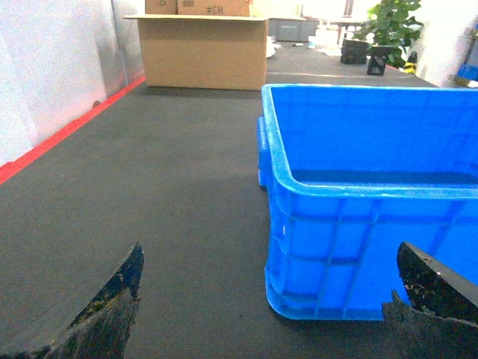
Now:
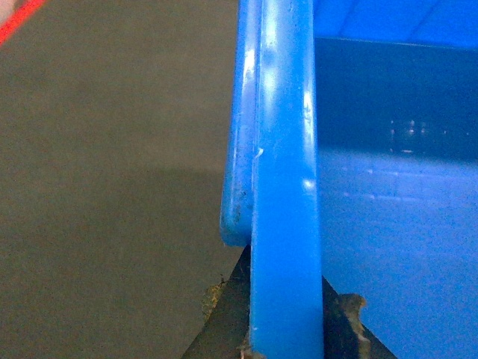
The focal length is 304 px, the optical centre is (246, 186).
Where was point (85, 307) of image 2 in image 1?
[163, 235]
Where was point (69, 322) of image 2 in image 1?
[153, 241]
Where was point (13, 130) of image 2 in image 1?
[99, 157]
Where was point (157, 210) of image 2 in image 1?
[206, 191]
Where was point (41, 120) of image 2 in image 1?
[118, 152]
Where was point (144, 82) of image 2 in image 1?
[187, 135]
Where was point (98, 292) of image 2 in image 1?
[171, 228]
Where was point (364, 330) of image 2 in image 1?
on the gripper
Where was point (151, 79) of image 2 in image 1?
[192, 134]
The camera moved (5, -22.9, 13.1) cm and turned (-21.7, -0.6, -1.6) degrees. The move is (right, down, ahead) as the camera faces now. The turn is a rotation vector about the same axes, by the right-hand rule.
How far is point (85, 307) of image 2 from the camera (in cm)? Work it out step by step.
Match in image 1: (163, 235)
Lens distortion: small
With the camera's turn undone = (163, 235) rotated by (21.7, 0.6, 1.6) degrees = (166, 116)
Parallax in y = 116 - 307 = -191 px
Pixels from centre = 116 - 186 = -70 px
Depth = (focal length × move down - pixels from centre × move ahead) / parallax = (304 × (-22.9) - (-70) × 13.1) / (-191) = (-6961.6 - (-917)) / (-191) = -6044.6 / (-191) = 31.6 cm
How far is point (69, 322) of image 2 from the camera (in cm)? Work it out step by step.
Match in image 1: (153, 241)
Lens distortion: small
With the camera's turn undone = (153, 241) rotated by (21.7, 0.6, 1.6) degrees = (156, 122)
Parallax in y = 122 - 322 = -200 px
Pixels from centre = 122 - 186 = -64 px
Depth = (focal length × move down - pixels from centre × move ahead) / parallax = (304 × (-22.9) - (-64) × 13.1) / (-200) = (-6961.6 - (-838.4)) / (-200) = -6123.2 / (-200) = 30.6 cm
